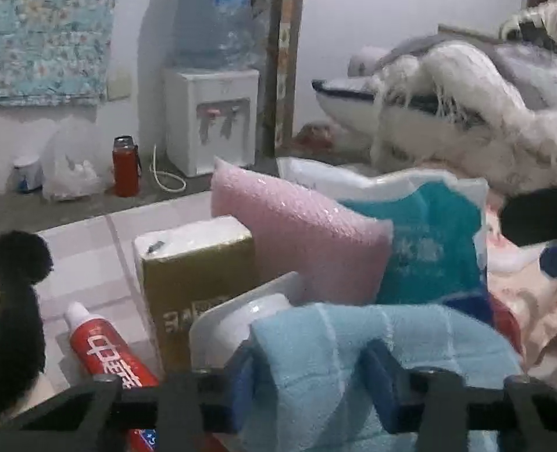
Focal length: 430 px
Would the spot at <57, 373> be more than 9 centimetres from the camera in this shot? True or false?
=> true
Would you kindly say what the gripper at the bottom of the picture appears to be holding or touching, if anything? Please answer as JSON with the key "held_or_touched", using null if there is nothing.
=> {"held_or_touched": "light-blue cloth"}
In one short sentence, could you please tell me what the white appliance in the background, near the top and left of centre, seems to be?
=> It seems to be a water dispenser with a large bottle on top.
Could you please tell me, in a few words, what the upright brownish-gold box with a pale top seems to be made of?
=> Cardboard or stiff paper
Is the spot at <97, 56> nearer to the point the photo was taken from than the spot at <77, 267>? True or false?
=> false
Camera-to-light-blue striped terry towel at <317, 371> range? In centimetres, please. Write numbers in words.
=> twelve centimetres
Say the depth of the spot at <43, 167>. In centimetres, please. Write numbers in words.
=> one hundred thirty-five centimetres
